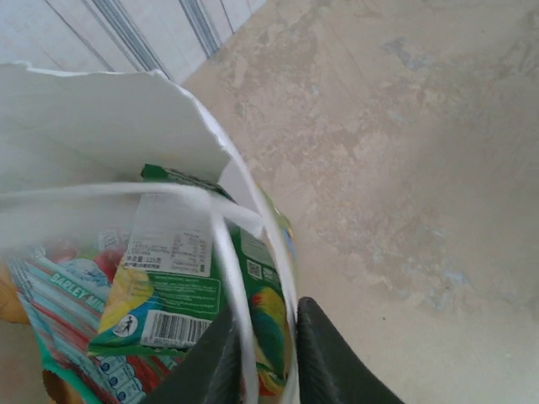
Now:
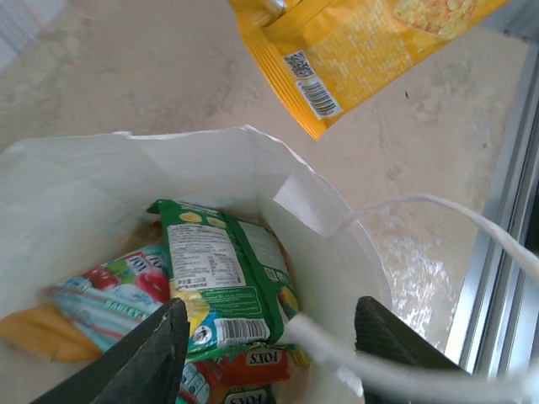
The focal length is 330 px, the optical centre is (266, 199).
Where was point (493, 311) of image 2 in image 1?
out of view
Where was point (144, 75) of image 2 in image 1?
[414, 23]
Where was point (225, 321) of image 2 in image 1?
moved
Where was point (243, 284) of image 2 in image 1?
moved
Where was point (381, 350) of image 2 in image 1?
on the gripper
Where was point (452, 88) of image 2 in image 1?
out of view
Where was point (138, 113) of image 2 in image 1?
[406, 66]
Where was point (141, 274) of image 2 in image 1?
moved
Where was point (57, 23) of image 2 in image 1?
out of view
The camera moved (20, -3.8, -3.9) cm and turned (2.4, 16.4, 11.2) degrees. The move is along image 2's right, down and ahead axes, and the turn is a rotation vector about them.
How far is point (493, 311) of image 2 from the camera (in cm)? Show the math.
Same point in image 1: out of view, so can't triangulate
Estimated depth ≈ 37.8 cm
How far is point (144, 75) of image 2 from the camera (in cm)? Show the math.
Same point in image 1: (414, 23)
Lens distortion: small
Without the rotation = (414, 23) rotated by (-2.4, -16.4, -11.2) degrees = (278, 37)
Parallax in x = 278 - 144 = 134 px
Pixels from centre = 278 - 266 = 12 px
Depth = (focal length * move right - pixels from centre * move ahead) / parallax = (330 * 20 - 12 * (-3.9)) / 134 = (6600 - (-46.8)) / 134 = 6646.8 / 134 = 49.6 cm
